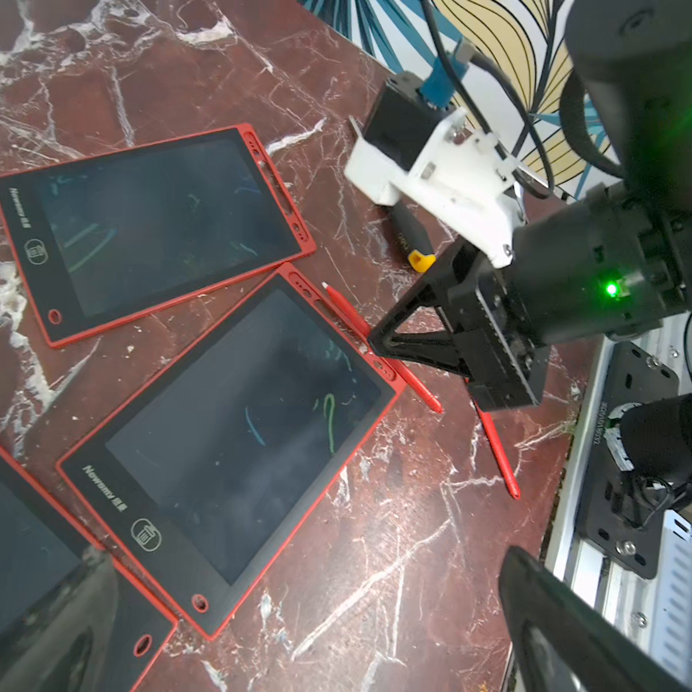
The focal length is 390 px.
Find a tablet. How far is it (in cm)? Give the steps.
Location: (144, 226)
Edge pixels: (18, 265), (276, 172)
Size in the image = sqrt((276 - 18)^2 + (265 - 172)^2) = 274 px
Actual size: about 22.5 cm
Depth = focal length * actual size / size in the image = 390 * 22.5 / 274 = 32.0 cm
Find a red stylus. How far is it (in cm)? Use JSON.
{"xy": [340, 301], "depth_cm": 34.2}
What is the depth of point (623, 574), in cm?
31.8
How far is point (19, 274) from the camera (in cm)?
28.7
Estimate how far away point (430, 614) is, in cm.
27.6
